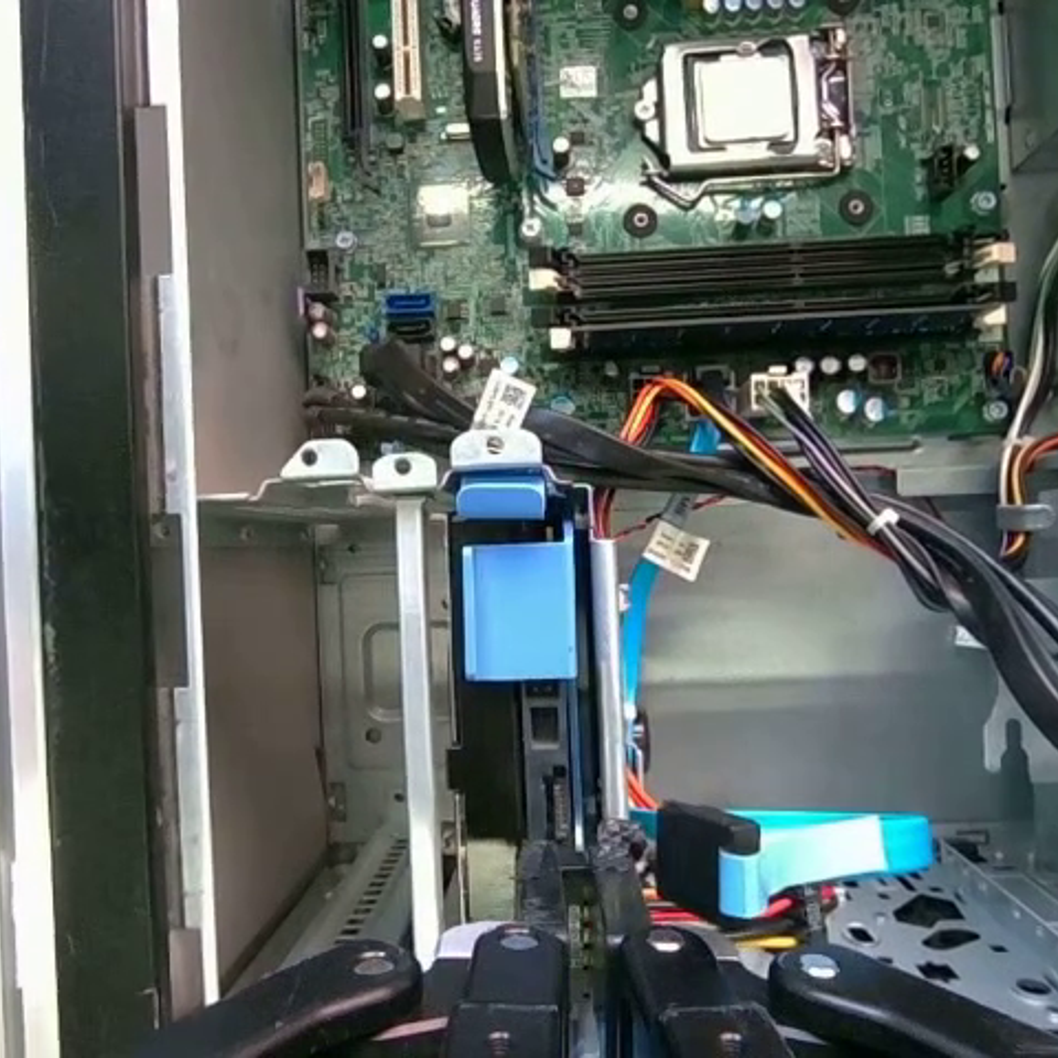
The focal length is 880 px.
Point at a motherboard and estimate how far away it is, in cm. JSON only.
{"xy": [578, 197], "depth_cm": 30.8}
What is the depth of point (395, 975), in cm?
10.3
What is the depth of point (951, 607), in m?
0.24
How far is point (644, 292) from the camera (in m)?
0.30
